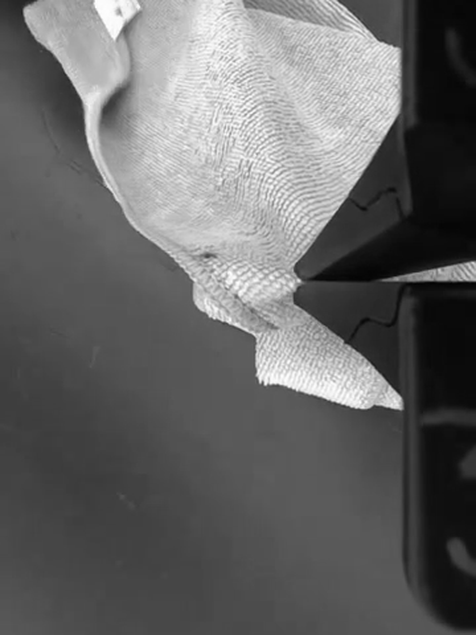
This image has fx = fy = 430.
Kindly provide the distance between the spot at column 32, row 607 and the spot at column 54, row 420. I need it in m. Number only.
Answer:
0.095
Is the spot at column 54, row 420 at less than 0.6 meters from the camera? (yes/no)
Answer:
yes
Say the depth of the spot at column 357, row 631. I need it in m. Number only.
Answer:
0.180
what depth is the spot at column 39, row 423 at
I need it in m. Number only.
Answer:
0.225
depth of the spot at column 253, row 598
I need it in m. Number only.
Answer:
0.191
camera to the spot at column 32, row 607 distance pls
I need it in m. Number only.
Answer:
0.215
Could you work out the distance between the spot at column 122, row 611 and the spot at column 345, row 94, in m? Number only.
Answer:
0.252
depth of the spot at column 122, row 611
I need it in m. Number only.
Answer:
0.204
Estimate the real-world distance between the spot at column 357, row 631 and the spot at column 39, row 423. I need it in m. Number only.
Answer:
0.181
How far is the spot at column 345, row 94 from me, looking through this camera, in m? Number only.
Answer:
0.167
